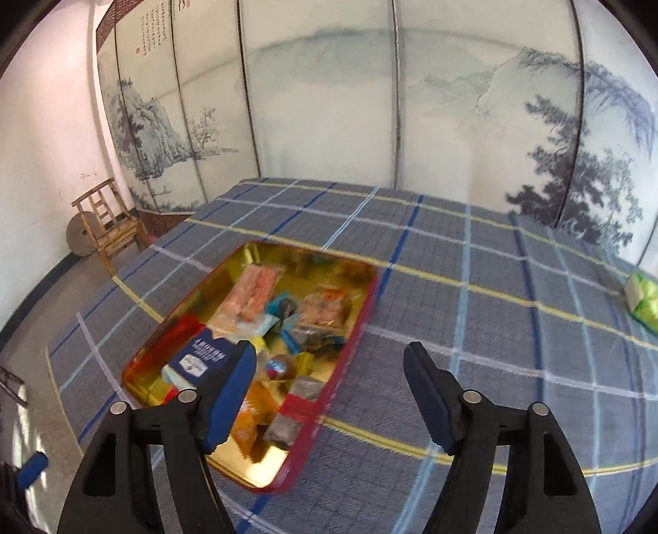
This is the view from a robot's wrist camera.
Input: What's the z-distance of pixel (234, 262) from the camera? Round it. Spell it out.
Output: Thirty-one centimetres
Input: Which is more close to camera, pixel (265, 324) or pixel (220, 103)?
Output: Pixel (265, 324)
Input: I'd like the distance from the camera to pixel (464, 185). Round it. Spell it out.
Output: Sixty-one centimetres
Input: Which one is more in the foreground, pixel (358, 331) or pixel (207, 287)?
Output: Pixel (358, 331)
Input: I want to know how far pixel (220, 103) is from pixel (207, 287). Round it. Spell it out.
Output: Eighty-seven centimetres
